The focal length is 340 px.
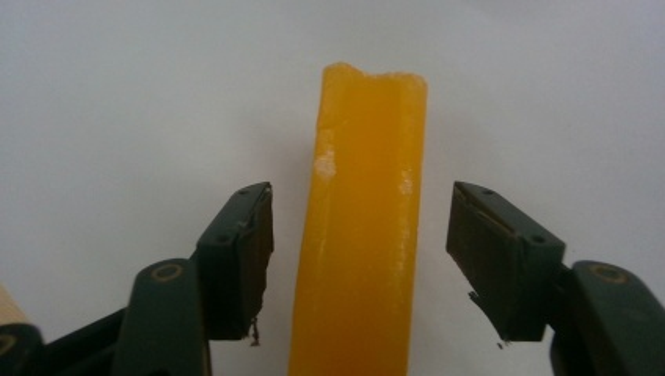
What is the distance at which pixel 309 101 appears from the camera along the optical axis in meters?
0.157

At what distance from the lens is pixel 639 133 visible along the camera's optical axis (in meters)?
0.156

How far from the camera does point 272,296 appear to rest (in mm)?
144

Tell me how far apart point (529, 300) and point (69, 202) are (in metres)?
0.176

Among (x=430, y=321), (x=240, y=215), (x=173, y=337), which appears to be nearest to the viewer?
(x=173, y=337)

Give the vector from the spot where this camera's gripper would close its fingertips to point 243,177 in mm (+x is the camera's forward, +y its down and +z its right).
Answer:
(39, -11, -48)

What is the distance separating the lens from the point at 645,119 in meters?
0.157

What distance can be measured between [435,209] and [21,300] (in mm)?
180

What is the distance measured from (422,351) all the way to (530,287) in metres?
0.085

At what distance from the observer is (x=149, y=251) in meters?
0.146

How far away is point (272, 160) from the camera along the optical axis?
0.501 ft

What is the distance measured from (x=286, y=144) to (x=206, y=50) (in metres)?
0.060

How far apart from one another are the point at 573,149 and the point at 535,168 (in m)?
0.020

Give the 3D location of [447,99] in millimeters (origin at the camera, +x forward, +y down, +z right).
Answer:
(157, -41, 53)

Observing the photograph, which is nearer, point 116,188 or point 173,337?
point 173,337

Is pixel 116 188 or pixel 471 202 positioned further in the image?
pixel 116 188

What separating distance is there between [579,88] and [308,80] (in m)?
0.127

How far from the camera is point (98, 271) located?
14.5 centimetres

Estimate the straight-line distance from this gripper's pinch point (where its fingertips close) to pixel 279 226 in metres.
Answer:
0.049

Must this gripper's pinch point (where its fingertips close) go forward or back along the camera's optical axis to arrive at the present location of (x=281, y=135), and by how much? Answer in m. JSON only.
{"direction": "forward", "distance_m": 0.042}

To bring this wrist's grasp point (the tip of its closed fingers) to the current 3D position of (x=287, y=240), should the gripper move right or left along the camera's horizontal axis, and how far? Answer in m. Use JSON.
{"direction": "left", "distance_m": 0.028}

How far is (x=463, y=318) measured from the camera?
142 mm

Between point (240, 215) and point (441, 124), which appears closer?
point (240, 215)

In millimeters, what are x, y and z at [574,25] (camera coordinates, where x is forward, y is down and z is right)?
(164, -79, 118)

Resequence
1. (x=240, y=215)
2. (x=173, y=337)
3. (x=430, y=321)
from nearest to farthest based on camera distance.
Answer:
(x=173, y=337) < (x=240, y=215) < (x=430, y=321)

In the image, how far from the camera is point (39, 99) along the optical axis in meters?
0.156

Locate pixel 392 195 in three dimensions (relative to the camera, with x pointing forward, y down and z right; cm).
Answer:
(8.2, 0.2, 1.5)
